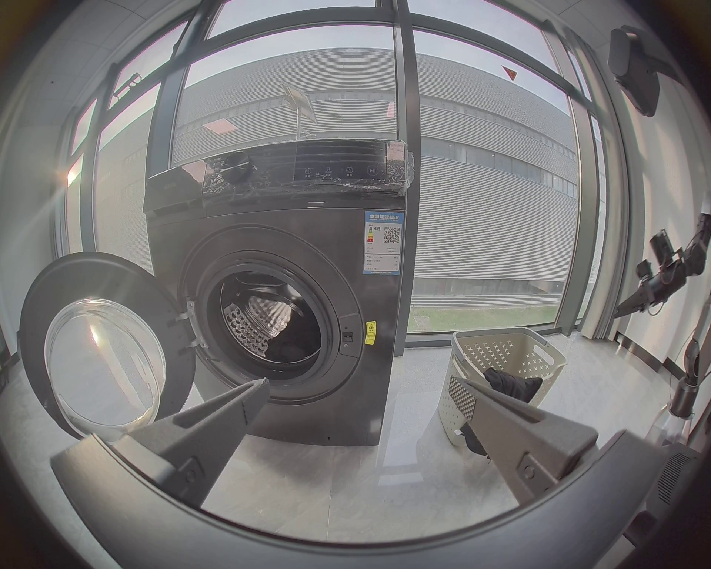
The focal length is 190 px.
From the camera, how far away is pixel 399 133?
77.0cm

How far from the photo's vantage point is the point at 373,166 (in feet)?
0.937

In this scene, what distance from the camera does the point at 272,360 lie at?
51.8 centimetres

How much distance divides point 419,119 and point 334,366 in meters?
1.024

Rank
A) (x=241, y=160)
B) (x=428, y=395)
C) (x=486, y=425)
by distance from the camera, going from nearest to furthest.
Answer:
(x=486, y=425) → (x=241, y=160) → (x=428, y=395)

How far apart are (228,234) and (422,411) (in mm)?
883

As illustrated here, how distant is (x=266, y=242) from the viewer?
1.098 ft

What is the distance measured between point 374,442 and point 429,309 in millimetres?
779

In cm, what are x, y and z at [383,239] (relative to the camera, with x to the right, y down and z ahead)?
(5.0, -7.7, 32.7)

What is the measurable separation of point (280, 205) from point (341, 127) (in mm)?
823

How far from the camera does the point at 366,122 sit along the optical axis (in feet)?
2.605

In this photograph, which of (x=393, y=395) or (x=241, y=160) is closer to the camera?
(x=241, y=160)

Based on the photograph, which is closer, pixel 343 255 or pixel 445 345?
pixel 343 255

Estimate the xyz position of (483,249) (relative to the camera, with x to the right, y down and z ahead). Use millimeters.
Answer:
(739, -201, 964)

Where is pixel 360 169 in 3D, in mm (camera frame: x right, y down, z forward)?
(9, -188, 287)

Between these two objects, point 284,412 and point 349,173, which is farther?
point 284,412

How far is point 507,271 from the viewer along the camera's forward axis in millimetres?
1006

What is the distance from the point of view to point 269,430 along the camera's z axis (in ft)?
1.668

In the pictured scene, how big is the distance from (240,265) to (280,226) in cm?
11.6

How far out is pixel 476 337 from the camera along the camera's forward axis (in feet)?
2.032

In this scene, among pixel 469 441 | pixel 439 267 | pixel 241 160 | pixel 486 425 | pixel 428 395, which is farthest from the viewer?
pixel 439 267

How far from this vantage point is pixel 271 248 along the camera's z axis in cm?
34.0

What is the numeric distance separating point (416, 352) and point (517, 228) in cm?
98.1
